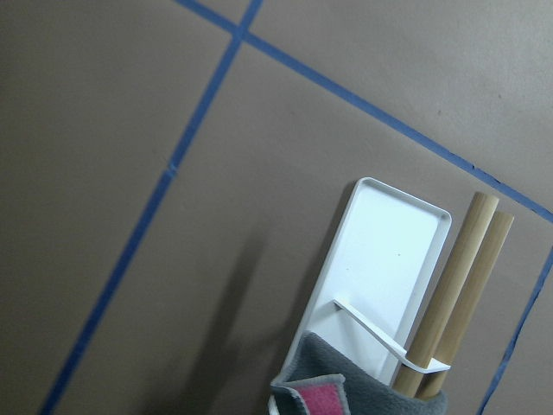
the surface at 400,77 vs the surface at 42,57, which is further away
=> surface at 400,77
Could you estimate how far the surface at 113,389 is from the camera? [mm] A rough figure will do. Leave out the unit.
=> 348
At what distance from the camera does the surface at 155,257 appear? [mm] A rough figure will do. Leave out the unit.
=> 349
Estimate the distance between the camera and the surface at 314,227. [mm] A rough figure will do. Leave out the unit.
=> 379
Depth reading at the surface at 251,364? [mm] A rough figure will do. Leave out the unit.
=> 373
Would you say the surface at 195,28 lies more than 800 millimetres from where the camera is? Write 1 for yes and 0 for no.
=> 0
